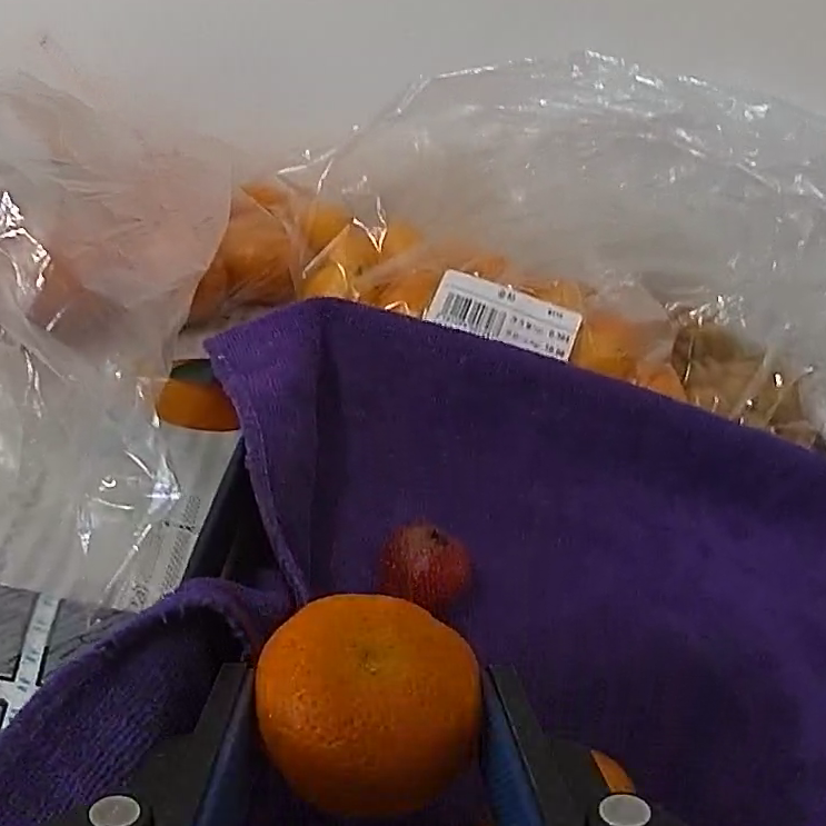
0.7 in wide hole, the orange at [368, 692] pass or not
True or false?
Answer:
False.
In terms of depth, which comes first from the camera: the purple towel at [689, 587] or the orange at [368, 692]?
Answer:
The orange is closer to the camera.
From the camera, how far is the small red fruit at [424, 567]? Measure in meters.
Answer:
I'd estimate 0.164 m.
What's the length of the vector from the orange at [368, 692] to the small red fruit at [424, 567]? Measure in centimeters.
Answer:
They're about 6.6 cm apart.
